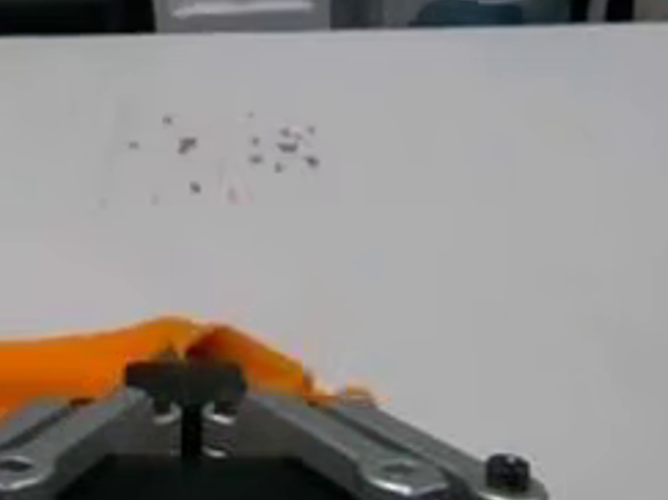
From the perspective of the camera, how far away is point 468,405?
1.178 ft

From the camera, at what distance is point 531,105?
1.758 ft

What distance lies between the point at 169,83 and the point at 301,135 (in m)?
0.104

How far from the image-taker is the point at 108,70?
1.873 feet

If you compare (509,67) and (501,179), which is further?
(509,67)

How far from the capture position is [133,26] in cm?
164.4

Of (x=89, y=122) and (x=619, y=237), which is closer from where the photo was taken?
(x=619, y=237)

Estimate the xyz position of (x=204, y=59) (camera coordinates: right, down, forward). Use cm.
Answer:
(-8.5, -12.6, 58.5)

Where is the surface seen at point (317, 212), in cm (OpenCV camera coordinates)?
(-1.0, -1.9, 45.3)

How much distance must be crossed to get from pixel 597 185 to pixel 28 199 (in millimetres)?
284

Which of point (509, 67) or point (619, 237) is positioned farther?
point (509, 67)

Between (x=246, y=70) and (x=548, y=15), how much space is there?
122.9cm

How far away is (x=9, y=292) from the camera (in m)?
0.398

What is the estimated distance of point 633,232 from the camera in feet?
1.457

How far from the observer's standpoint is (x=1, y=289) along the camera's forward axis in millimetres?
398

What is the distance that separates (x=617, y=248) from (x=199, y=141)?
216mm

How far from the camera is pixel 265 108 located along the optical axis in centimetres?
53.3

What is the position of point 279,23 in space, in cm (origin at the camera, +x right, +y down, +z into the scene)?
(-9.6, -39.0, 155.0)

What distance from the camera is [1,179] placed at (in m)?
0.469

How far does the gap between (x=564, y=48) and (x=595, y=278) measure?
221mm

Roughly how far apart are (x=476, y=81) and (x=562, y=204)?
0.420 feet
